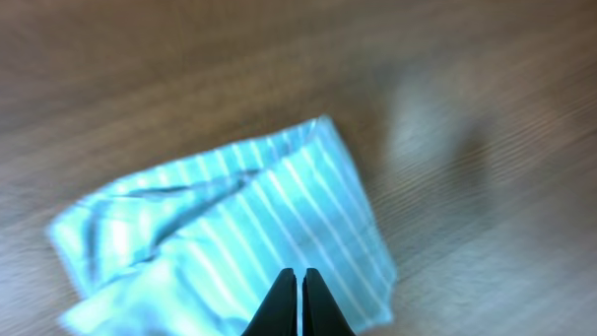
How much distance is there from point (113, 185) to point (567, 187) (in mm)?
318

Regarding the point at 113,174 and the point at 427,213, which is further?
the point at 427,213

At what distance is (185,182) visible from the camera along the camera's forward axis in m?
0.175

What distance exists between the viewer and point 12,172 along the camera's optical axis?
156mm

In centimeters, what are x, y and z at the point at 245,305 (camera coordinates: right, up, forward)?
(-2.9, -7.6, 17.6)

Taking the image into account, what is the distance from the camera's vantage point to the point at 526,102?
0.240m

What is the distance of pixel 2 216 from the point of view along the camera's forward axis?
15.3 centimetres

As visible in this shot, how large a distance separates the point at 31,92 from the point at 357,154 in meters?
0.177

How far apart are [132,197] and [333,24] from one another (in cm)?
15.7

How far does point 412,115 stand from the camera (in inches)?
8.43

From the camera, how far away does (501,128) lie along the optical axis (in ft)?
0.764

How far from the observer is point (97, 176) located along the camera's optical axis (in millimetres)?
165

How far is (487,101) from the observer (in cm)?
23.1

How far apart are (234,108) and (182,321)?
0.119 meters

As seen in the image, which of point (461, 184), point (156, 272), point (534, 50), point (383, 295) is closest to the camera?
point (156, 272)

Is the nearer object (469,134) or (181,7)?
(181,7)

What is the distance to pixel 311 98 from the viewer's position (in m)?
0.197

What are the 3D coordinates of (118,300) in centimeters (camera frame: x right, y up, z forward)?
(-9.1, -6.7, 16.2)

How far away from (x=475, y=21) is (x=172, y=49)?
21.2 cm

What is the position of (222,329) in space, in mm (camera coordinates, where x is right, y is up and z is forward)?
(-41, -88, 172)

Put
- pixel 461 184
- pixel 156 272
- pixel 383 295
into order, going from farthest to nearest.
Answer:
pixel 461 184 > pixel 383 295 > pixel 156 272

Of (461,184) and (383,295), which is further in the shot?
(461,184)

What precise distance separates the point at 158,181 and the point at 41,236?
59mm
